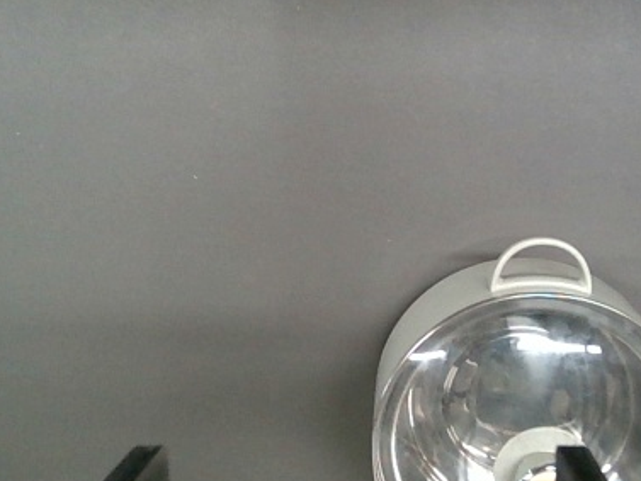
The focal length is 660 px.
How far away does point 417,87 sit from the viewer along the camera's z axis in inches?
22.16

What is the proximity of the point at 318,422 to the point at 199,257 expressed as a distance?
18.9 centimetres

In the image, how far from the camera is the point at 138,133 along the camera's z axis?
1.980 ft

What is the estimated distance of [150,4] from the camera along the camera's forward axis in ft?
1.920

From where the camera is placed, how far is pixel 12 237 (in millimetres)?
635

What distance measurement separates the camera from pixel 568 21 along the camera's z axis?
21.13 inches

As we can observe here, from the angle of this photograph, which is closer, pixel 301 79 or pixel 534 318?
pixel 534 318

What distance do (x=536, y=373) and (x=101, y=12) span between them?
1.617ft

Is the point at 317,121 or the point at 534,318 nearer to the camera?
the point at 534,318

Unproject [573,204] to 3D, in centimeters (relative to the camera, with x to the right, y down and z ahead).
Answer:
(22.2, -3.1, 55.8)

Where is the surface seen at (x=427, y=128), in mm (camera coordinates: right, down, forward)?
(94, -98, 566)

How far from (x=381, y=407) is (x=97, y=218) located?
1.047 ft

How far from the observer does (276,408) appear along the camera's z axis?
62.5 cm

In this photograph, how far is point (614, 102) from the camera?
0.540 metres

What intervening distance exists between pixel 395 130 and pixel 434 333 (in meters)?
0.196

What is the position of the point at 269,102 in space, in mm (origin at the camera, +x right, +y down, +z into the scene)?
(-43, -120, 583)

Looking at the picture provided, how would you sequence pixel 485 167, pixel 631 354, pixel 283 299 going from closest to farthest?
pixel 631 354
pixel 485 167
pixel 283 299

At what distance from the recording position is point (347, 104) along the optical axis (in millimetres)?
573

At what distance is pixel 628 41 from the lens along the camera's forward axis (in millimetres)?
532

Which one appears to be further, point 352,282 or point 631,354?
point 352,282

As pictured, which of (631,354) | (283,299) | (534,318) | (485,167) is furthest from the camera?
(283,299)

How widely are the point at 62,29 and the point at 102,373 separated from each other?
0.313 meters

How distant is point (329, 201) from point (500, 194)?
15.2 cm
